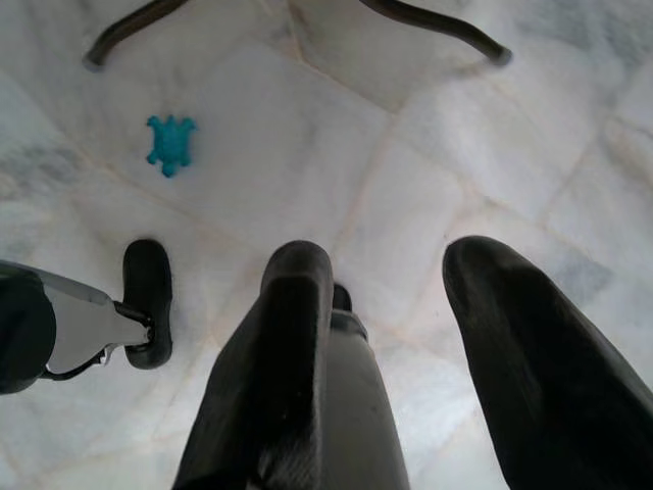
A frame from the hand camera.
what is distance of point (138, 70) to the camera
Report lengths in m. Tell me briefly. 0.614 m or so.
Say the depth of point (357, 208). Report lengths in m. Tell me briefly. About 0.626 m from the camera.
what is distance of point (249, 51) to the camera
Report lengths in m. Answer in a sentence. The depth is 0.616 m.
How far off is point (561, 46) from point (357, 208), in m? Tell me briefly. 0.395 m or so.
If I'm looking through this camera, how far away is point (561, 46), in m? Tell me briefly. About 0.625 m.
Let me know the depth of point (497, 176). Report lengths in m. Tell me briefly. Around 0.628 m.
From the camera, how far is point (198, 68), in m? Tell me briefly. Looks like 0.615 m.
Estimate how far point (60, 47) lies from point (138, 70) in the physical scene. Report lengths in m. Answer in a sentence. My estimate is 0.123 m.
